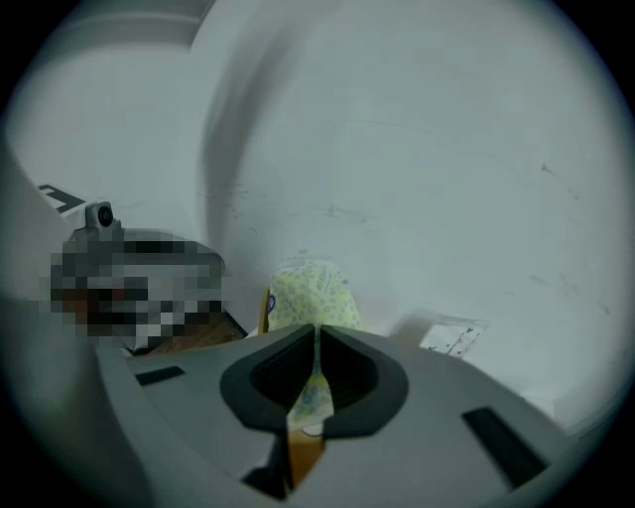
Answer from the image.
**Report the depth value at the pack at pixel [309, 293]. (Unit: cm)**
12.9 centimeters or so.

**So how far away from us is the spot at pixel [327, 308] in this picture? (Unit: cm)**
12.4 centimeters from the camera.

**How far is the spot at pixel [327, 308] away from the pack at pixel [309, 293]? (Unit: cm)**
I get 2.1 centimeters.

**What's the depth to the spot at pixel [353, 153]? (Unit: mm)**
141 millimeters or so.

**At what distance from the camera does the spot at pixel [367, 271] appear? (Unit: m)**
About 0.189 meters from the camera.

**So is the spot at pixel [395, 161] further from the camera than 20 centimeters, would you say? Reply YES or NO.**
NO

